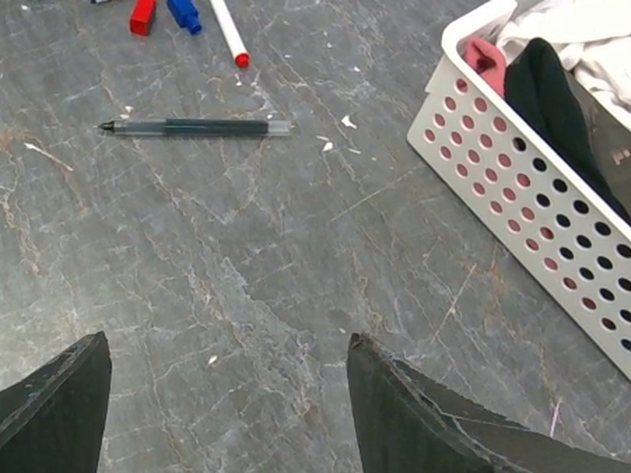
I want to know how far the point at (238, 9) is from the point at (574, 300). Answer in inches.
Around 11.3 inches.
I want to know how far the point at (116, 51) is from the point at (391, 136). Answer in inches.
Around 7.4 inches.
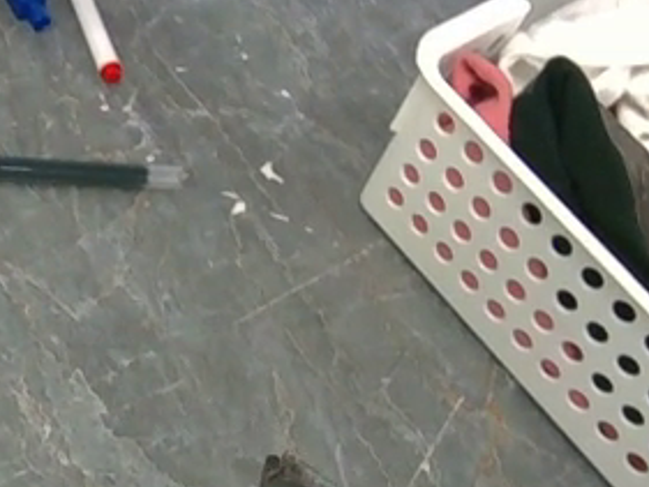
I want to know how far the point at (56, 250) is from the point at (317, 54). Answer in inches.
Around 6.6 inches.
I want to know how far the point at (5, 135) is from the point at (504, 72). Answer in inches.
Around 7.5 inches.
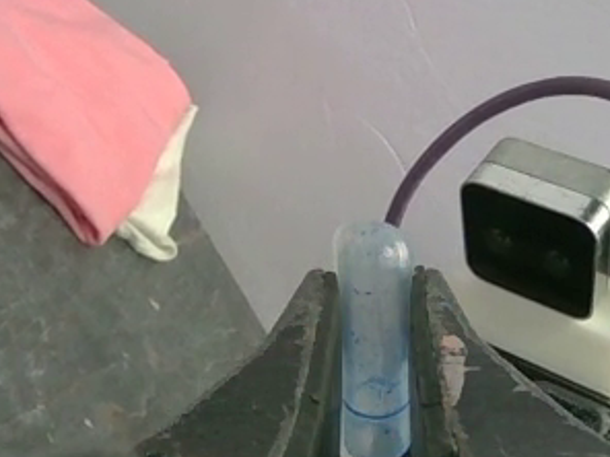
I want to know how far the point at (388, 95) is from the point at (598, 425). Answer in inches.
Around 21.4 inches.
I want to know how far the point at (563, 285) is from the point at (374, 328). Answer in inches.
Around 4.7 inches.
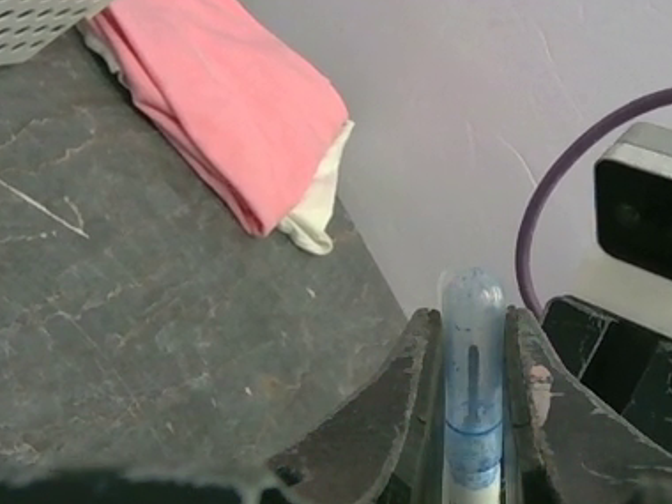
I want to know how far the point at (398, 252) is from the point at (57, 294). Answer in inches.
Around 16.6 inches.
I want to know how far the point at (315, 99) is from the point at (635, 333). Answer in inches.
Around 19.9 inches.
